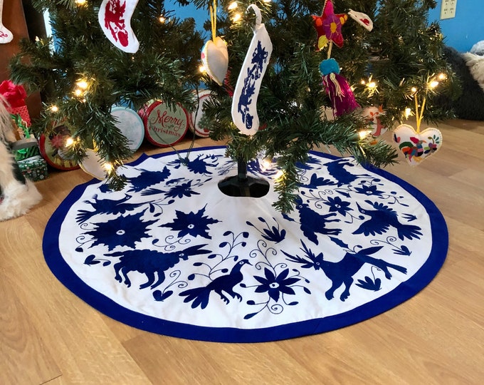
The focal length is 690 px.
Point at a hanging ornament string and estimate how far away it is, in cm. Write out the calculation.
Pixel: (418, 112)
Opposite edges: (416, 91), (419, 132)
Size in the image = sqrt((419 - 416)**2 + (132 - 91)**2) = 41 px
True size ~ 8.9 cm
Depth = focal length * true size / size in the image = 690 * 8.9 / 41 = 149.8 cm
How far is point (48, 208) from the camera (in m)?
1.635
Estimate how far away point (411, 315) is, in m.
1.298
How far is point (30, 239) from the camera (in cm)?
150.7
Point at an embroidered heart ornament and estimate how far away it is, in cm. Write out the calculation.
Pixel: (216, 59)
Opposite edges: (215, 38), (219, 85)
Size in the image = sqrt((219 - 215)**2 + (85 - 38)**2) = 47 px
True size ~ 8.5 cm
Depth = focal length * true size / size in the image = 690 * 8.5 / 47 = 124.8 cm
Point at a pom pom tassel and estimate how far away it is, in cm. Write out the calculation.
Pixel: (337, 88)
Opposite edges: (324, 60), (348, 112)
Size in the image = sqrt((348 - 324)**2 + (112 - 60)**2) = 57 px
True size ~ 10.7 cm
Depth = focal length * true size / size in the image = 690 * 10.7 / 57 = 129.5 cm
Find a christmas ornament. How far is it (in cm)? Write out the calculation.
Pixel: (251, 78)
Opposite edges: (243, 132), (260, 10)
Size in the image = sqrt((260 - 243)**2 + (132 - 10)**2) = 123 px
True size ~ 21.1 cm
Depth = focal length * true size / size in the image = 690 * 21.1 / 123 = 118.4 cm
